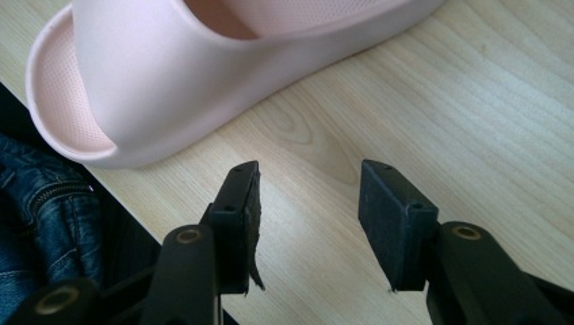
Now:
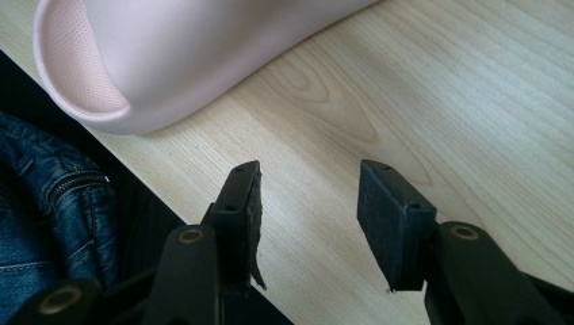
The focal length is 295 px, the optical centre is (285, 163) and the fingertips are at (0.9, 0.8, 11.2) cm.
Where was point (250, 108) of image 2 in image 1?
[236, 146]
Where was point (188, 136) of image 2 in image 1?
[176, 170]
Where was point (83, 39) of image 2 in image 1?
[74, 79]
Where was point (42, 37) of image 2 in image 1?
[35, 77]
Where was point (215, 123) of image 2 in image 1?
[203, 160]
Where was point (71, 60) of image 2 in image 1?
[61, 98]
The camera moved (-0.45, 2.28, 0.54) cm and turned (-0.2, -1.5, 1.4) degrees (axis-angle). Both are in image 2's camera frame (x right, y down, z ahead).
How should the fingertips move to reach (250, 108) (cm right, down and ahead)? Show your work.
Match in image 1: (236, 146)
Lens distortion: small
Corrected for the turn = (236, 146) rotated by (0.2, 1.5, -1.4) degrees = (243, 146)
Disparity in y = 146 − 108 = 38 px
Pixels from centre = 146 − 163 = -17 px
Depth = (focal length × move down − pixels from centre × move ahead) / disparity = (295 × 2.28 − (-17) × 0.54) / 38 = (672.6 − (-9.18)) / 38 = 681.78 / 38 = 17.9 cm
Right of the camera = (x − centre x) × depth / focal length = (250 − 285) × 17.9 / 295 = -2.1 cm
Down from the camera = (y − centre y) × depth / focal length = (108 − 163) × 17.9 / 295 = -3.3 cm
Offset = (right, down, depth) − fingertips = (-2.1, -3.3, 17.9) − (0.9, 0.8, 11.2) = (-3.0, -4.1, 6.7) cm
If I closed now, would that point be between the fingertips? no
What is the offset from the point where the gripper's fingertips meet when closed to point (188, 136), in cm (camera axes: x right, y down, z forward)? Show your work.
Match in image 1: (176, 170)
Lens distortion: small
Corrected for the turn = (176, 170) rotated by (0.2, 1.5, -1.4) degrees = (185, 171)
Disparity in y = 171 − 136 = 35 px
Pixels from centre = 171 − 163 = 8 px
Depth = (focal length × move down − pixels from centre × move ahead) / disparity = (295 × 2.28 − 8 × 0.54) / 35 = (672.6 − 4.32) / 35 = 668.28 / 35 = 19.1 cm
Right of the camera = (x − centre x) × depth / focal length = (188 − 285) × 19.1 / 295 = -6.3 cm
Down from the camera = (y − centre y) × depth / focal length = (136 − 163) × 19.1 / 295 = -1.7 cm
Offset = (right, down, depth) − fingertips = (-6.3, -1.7, 19.1) − (0.9, 0.8, 11.2) = (-7.2, -2.5, 7.9) cm
If I closed now, would that point be between the fingertips? no
